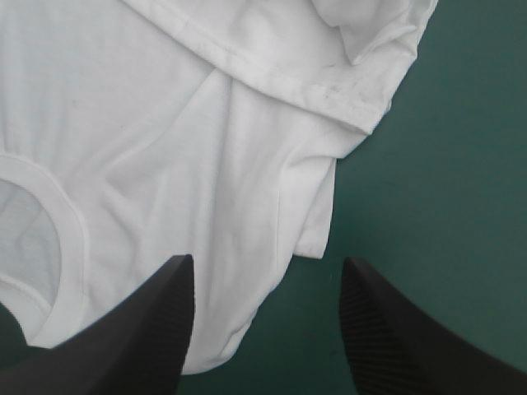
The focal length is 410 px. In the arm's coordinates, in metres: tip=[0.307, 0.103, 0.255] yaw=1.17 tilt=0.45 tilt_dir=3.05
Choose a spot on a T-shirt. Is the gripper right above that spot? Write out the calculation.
T-shirt: pixel (170, 127)
Going straight down, the gripper lands at: (297, 240)
Offset right in the picture ≈ -0.097 m
Offset up in the picture ≈ 0.081 m
Picture right, in the arm's axes = (cos(yaw), sin(yaw)) = (cos(1.17), sin(1.17)) = (0.390, 0.921)
Picture up, in the arm's axes = (-sin(yaw), cos(yaw)) = (-0.921, 0.390)
Move = offset right · picture right + offset up · picture up = -0.097 · (0.390, 0.921) + 0.081 · (-0.921, 0.390) = (-0.112, -0.058) m
New position = tip + move = (0.307, 0.103) + (-0.112, -0.058) = (0.195, 0.045) m
Distance to move = √((-0.112)² + (-0.058)²) = 0.126 m
Lined up (within 0.02 m)? 0.126 ≥ 0.02, so no
